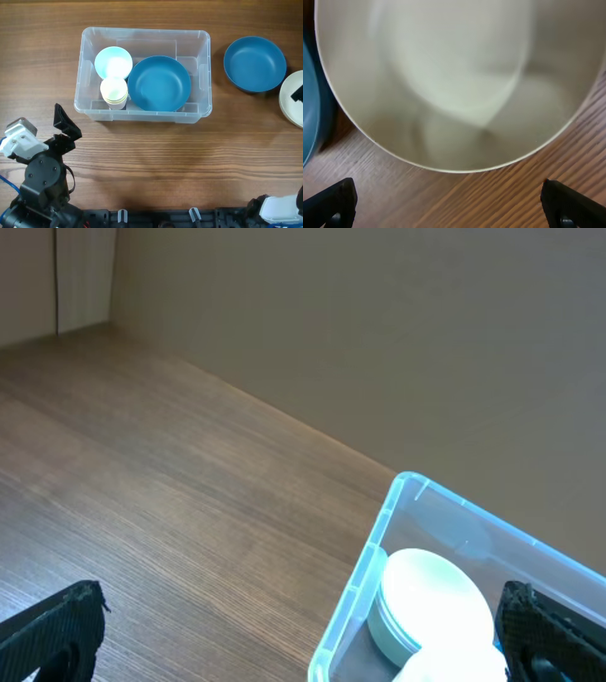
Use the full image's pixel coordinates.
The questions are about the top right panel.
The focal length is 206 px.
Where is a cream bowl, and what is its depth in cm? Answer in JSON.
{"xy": [462, 82], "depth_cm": 19.5}
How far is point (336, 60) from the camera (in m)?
0.163
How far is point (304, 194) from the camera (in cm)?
23.6
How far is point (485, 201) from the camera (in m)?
0.217
